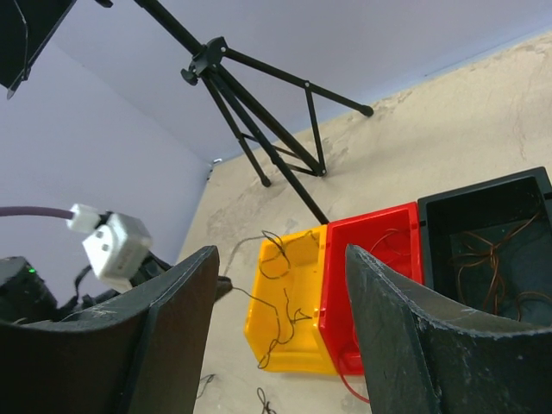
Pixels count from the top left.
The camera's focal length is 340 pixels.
Where, left or right, would the red bin at (388, 233) be in a left-right mirrored copy of the picture? left
After flipping this image so top swaps with bottom, is the red bin at (388, 233) on the right or left? right
